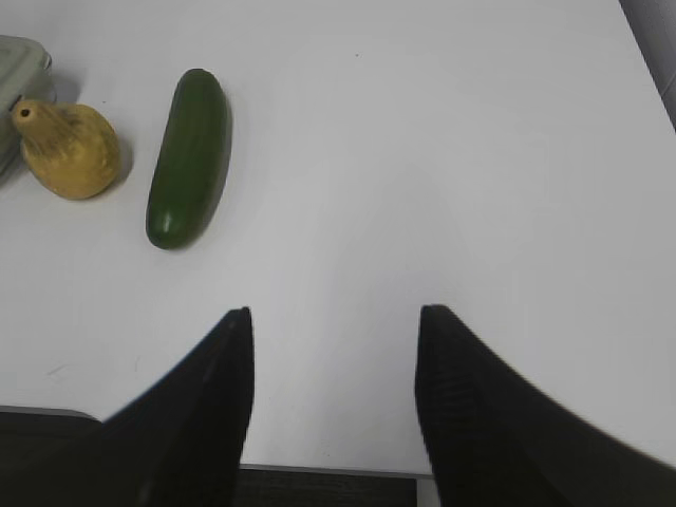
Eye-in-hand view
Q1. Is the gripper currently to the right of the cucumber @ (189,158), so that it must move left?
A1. Yes

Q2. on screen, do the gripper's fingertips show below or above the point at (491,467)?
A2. Above

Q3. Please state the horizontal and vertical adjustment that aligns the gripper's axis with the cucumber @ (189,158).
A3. Left by 0.107 metres, then down by 0.039 metres

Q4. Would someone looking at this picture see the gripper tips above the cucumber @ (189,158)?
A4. No

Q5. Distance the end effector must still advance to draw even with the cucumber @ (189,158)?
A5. About 0.290 metres

